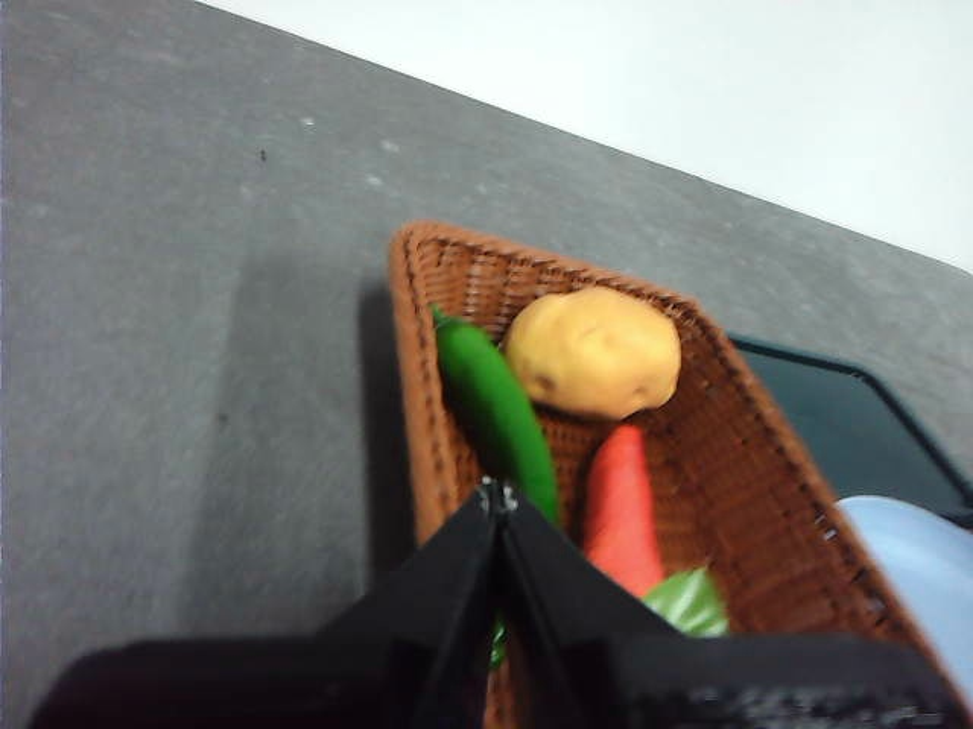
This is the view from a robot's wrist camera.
Q: Is the basket seen at (753, 485) positioned to the left or right of the gripper in this frame?
A: right
Q: depth of the basket seen at (753, 485)
A: 328 mm
